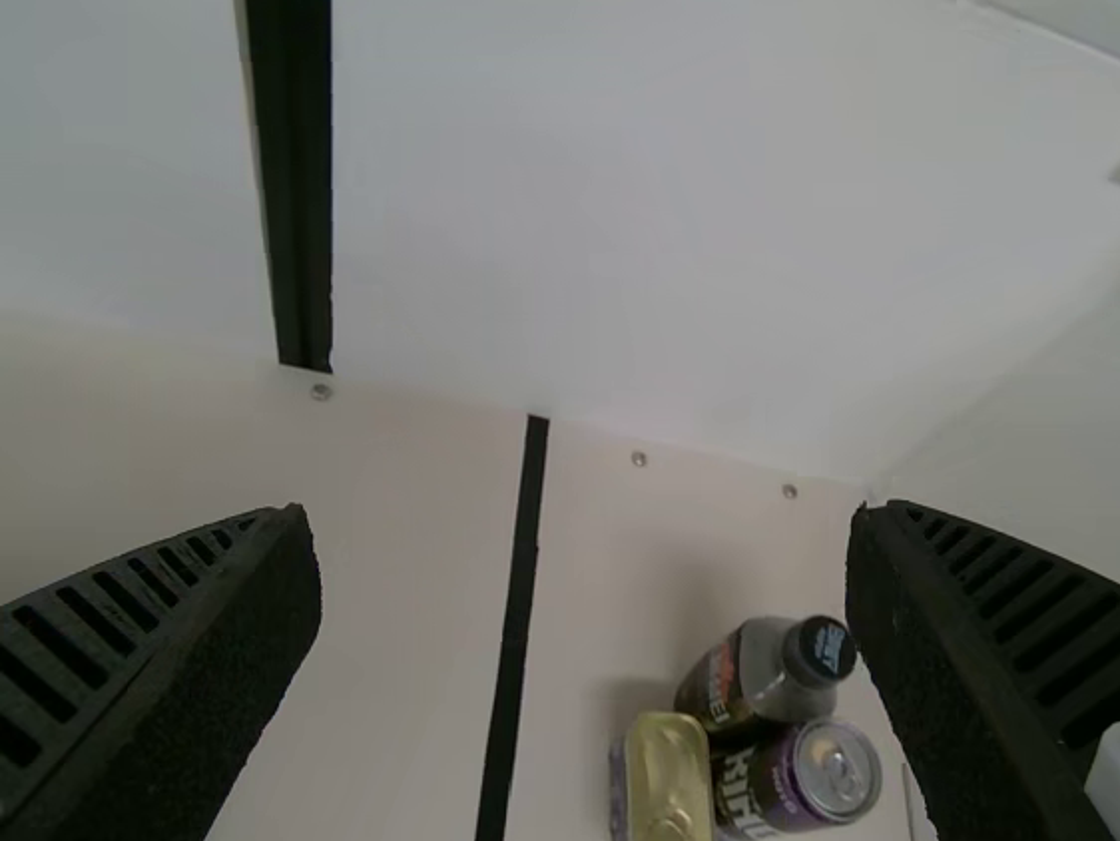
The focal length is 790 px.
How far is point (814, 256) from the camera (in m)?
0.489
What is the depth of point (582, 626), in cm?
57.4
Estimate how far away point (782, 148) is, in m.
0.423
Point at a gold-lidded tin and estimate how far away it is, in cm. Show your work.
Pixel: (662, 780)
Opposite edges: (610, 798), (710, 798)
Apparent span = 710 - 610 = 100 px
Actual span ~ 6.3 cm
Depth = focal length * actual span / apparent span = 790 * 6.3 / 100 = 49.8 cm
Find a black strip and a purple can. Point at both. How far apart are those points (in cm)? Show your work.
Black strip: at (289, 28), depth ~ 37.1 cm
Purple can: at (808, 780), depth ~ 41.5 cm
Offset in the image plane ~ 45.5 cm
Depth offset = 41.5 - 37.1 = 4.4 cm
Total distance = sqrt(offset in the image plane**2 + depth offset**2) = sqrt(45.5**2 + 4.4**2) = 45.7 cm
